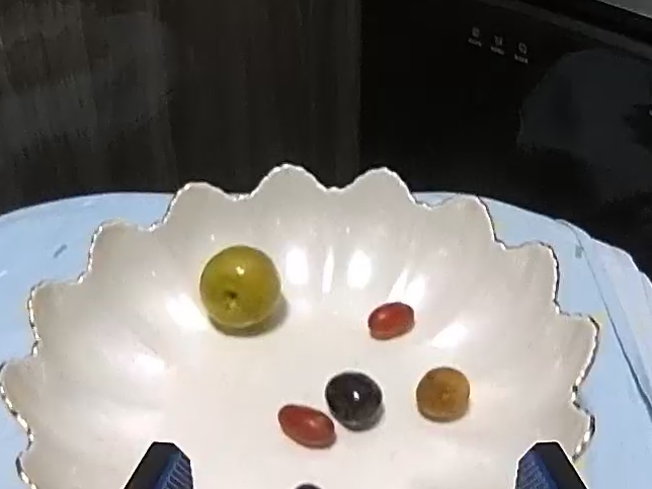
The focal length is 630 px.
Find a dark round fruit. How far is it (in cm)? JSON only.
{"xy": [353, 397], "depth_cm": 30.6}
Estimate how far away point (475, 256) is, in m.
0.361
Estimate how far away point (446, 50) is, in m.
0.574
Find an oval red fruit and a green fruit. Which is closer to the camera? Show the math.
Oval red fruit: pixel (303, 424), depth ~ 30.3 cm
Green fruit: pixel (241, 292), depth ~ 35.1 cm
Compare the depths: 30.3 < 35.1
Closer: oval red fruit
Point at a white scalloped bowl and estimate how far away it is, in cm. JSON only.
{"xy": [129, 364], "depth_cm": 33.8}
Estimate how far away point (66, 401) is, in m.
0.289
